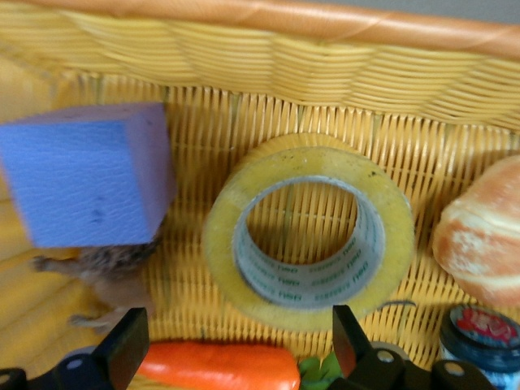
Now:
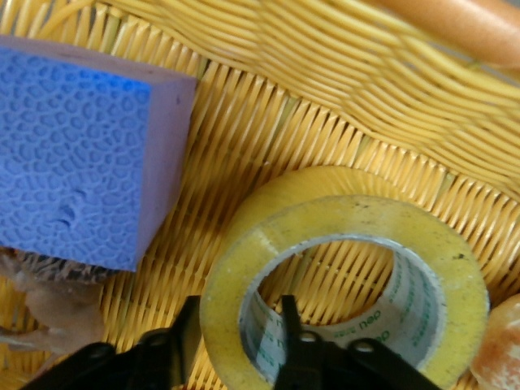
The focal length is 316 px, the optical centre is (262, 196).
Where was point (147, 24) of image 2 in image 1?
[117, 76]
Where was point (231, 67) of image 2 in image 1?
[184, 87]
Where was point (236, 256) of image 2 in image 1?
[217, 217]
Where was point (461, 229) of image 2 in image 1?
[402, 155]
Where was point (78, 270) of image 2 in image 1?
[120, 260]
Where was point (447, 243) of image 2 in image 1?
[359, 166]
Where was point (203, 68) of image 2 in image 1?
[165, 94]
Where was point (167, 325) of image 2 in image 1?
[200, 292]
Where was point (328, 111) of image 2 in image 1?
[265, 96]
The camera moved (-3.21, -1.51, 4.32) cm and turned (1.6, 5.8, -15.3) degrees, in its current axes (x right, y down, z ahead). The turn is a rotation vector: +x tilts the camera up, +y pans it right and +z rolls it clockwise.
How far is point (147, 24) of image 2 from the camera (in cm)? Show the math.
Same point in image 1: (117, 76)
Lens distortion: small
Corrected for the turn = (117, 76) rotated by (-1.6, -5.8, 15.3) degrees = (117, 41)
Shift in x = 117 - 147 = -30 px
Pixels from centre = 117 - 262 = -145 px
Depth = (focal length × move right - pixels from centre × move ahead) / shift = (316 × (-3.21) - (-145) × 4.32) / (-30) = (-1014.36 - (-626.4)) / (-30) = -387.96 / (-30) = 12.9 cm
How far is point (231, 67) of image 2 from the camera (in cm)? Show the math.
Same point in image 1: (184, 87)
Lens distortion: small
Corrected for the turn = (184, 87) rotated by (-1.6, -5.8, 15.3) degrees = (182, 73)
Shift in x = 182 - 231 = -49 px
Pixels from centre = 182 - 262 = -80 px
Depth = (focal length × move right - pixels from centre × move ahead) / shift = (316 × (-3.21) - (-80) × 4.32) / (-49) = (-1014.36 - (-345.6)) / (-49) = -668.76 / (-49) = 13.6 cm
